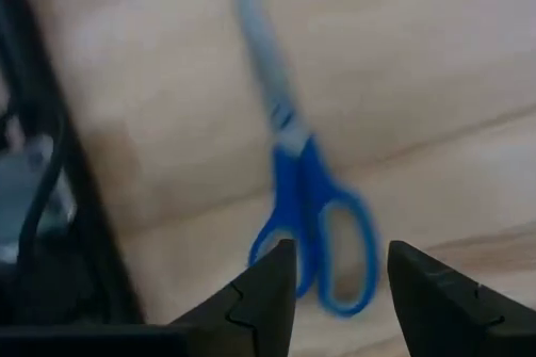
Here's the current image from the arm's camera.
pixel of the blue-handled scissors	(308, 203)
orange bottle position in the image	no orange bottle in view
